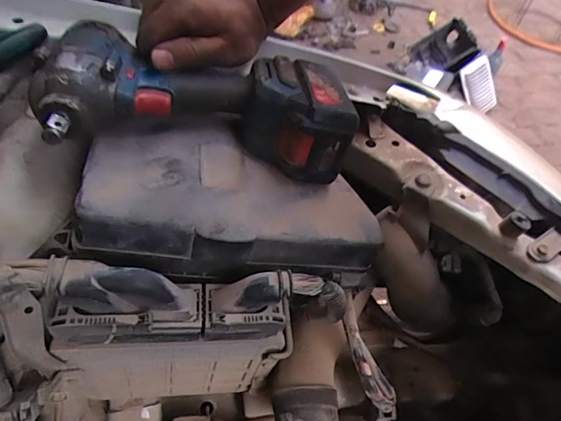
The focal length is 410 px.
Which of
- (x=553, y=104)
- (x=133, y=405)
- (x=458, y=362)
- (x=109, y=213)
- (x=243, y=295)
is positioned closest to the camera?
(x=109, y=213)

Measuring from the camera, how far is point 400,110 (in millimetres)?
466

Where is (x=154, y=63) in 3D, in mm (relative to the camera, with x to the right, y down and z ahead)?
(-102, -119, 328)

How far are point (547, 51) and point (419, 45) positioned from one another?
2.899 ft

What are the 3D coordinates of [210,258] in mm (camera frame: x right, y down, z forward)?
(-55, 38, 317)

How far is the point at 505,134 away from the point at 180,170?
15.68 inches

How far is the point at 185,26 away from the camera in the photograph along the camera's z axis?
33.0 centimetres

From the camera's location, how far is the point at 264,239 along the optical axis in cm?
31.2

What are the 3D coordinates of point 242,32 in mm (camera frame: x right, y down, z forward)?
(-33, -155, 352)

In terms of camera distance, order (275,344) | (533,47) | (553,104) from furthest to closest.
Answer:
(533,47) → (553,104) → (275,344)

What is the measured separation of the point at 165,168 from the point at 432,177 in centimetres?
28.4

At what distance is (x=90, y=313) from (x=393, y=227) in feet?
1.016

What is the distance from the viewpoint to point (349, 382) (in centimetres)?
52.8

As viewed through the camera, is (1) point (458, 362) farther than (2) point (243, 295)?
Yes

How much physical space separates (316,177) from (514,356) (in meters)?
0.344

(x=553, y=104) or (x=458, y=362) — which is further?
(x=553, y=104)

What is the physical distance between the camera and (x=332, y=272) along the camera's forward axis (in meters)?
0.364

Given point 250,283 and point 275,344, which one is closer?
point 250,283

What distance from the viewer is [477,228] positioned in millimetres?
422

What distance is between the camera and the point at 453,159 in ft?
1.504

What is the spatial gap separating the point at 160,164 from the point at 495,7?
2.748 meters

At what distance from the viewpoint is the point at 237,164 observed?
355 mm

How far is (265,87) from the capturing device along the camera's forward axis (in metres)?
0.328
